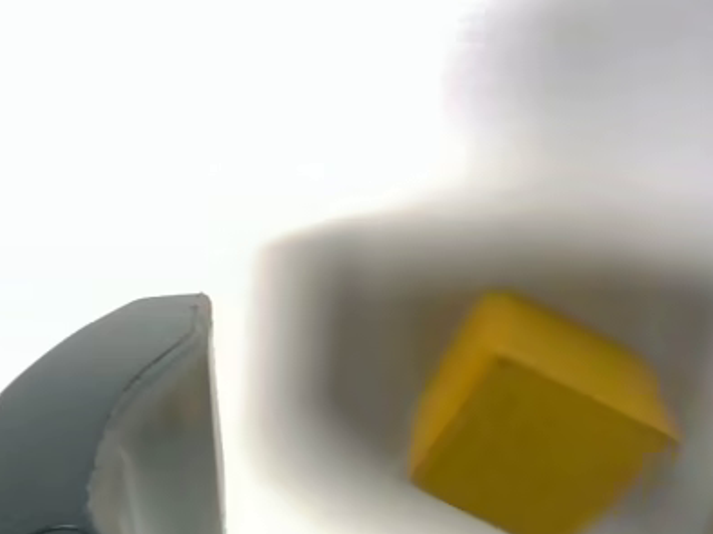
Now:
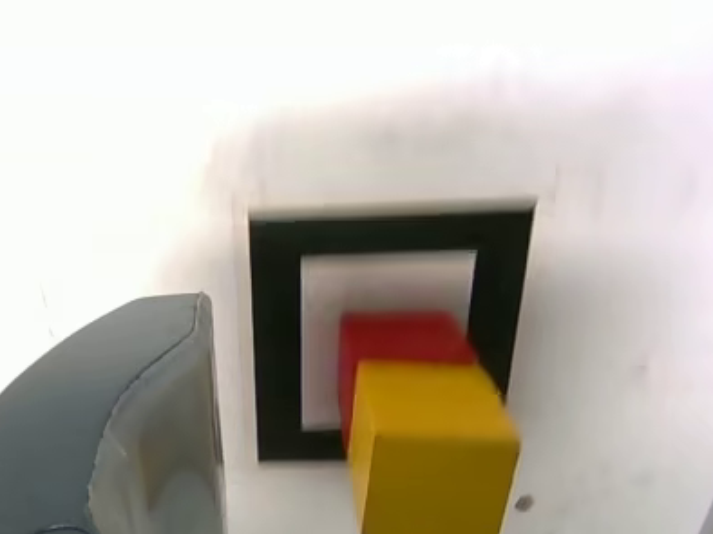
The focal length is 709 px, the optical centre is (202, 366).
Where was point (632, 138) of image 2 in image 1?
out of view
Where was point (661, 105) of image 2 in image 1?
out of view
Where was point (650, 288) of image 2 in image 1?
out of view
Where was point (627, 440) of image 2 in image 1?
out of view
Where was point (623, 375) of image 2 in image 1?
out of view
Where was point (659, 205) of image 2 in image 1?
out of view
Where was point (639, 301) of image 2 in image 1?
out of view
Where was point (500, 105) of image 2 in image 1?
out of view
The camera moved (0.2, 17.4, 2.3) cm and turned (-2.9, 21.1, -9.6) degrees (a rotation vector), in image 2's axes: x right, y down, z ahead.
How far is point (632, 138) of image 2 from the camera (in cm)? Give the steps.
In image 1: out of view, so can't triangulate
Estimated depth ≈ 22.6 cm
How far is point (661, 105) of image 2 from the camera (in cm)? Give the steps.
In image 1: out of view, so can't triangulate
Estimated depth ≈ 22.1 cm
